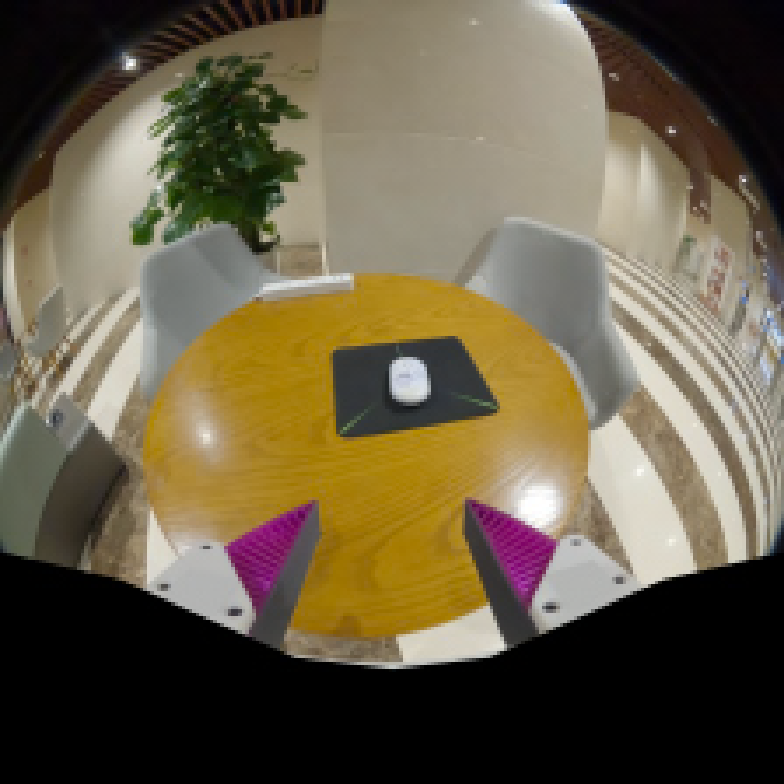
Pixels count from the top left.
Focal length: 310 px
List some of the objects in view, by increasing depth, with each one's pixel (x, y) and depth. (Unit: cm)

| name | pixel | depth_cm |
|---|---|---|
| white computer mouse | [407, 376] | 47.3 |
| black mouse pad | [358, 372] | 51.1 |
| white rectangular box | [320, 285] | 70.2 |
| gray chair | [187, 285] | 98.8 |
| gray chair | [554, 278] | 105.4 |

